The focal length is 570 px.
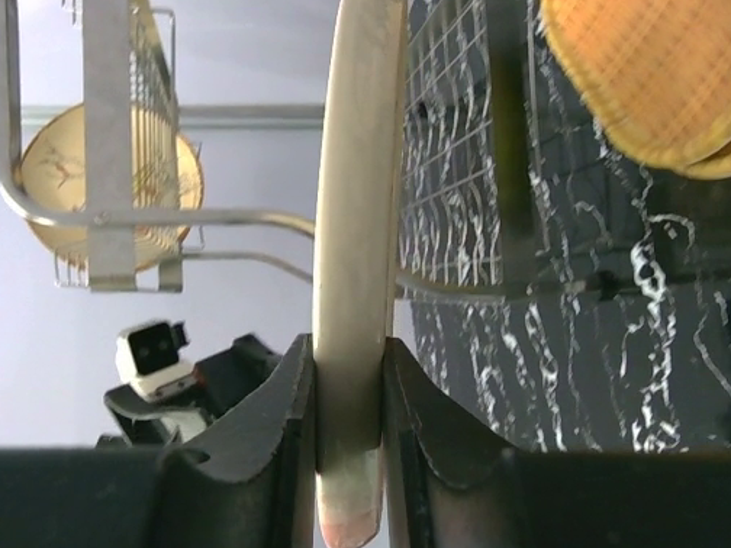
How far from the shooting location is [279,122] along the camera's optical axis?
1.050 metres

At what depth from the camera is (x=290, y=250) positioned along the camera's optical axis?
99.8 cm

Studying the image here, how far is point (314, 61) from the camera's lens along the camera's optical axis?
0.926 metres

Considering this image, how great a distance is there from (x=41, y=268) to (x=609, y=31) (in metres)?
0.884

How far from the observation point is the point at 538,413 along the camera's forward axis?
543 millimetres

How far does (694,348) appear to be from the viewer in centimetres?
35.3

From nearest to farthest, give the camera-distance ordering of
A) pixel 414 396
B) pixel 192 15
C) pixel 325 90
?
pixel 414 396 → pixel 192 15 → pixel 325 90

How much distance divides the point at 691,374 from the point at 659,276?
66 mm

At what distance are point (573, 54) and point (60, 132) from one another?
553mm

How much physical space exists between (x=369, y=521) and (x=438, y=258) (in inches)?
26.19

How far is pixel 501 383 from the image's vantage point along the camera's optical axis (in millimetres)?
617

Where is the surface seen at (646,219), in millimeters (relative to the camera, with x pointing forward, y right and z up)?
(387, 191, 37)

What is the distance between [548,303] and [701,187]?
0.643 feet

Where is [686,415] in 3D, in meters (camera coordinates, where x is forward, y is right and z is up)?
(0.361, 0.204, -0.090)

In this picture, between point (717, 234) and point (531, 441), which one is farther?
point (531, 441)

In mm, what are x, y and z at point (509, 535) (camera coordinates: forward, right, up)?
(33, 8, -15)

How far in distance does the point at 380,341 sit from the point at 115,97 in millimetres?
327

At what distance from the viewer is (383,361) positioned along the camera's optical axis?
0.120 meters

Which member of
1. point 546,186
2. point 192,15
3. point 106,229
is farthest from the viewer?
point 192,15

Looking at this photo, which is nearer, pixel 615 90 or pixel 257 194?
pixel 615 90

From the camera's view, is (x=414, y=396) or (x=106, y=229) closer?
(x=414, y=396)

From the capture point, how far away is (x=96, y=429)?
85.6 centimetres

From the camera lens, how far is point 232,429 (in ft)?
0.271
